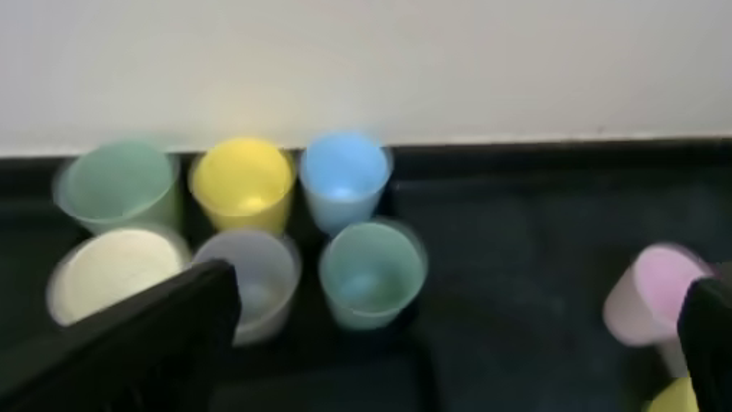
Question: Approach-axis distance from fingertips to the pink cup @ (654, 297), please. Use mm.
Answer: Around 259 millimeters.

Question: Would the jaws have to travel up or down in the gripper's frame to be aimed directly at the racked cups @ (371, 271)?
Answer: Down.

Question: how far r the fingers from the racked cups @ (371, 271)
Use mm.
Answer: Around 303 millimeters.

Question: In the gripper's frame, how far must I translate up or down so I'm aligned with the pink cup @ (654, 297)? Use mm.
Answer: Down 230 millimeters.

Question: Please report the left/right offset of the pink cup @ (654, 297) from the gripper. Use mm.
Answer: Right 182 millimeters.

